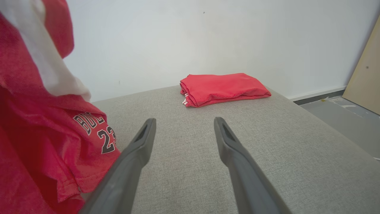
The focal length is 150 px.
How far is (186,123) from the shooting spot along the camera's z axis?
0.974 ft

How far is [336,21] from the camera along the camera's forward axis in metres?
0.63

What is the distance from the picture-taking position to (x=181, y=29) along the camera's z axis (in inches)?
21.47

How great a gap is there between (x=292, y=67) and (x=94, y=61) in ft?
2.92

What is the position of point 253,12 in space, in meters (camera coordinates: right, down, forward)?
(0.246, -0.414, 0.559)

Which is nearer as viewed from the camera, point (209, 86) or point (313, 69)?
point (209, 86)

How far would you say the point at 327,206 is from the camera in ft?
0.52

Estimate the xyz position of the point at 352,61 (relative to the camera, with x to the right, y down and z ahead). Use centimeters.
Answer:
(90.2, -31.2, 76.1)

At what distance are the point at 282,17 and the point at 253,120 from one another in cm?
57.5

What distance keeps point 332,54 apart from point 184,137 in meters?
0.94

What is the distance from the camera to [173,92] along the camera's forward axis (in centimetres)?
42.8

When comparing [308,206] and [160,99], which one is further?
[160,99]

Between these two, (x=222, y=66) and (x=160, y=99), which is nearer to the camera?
(x=160, y=99)

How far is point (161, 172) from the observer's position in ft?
0.70

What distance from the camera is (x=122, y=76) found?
23.19 inches

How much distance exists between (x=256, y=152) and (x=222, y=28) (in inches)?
20.96

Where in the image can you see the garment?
[44,133]

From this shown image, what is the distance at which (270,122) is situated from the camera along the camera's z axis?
0.924ft
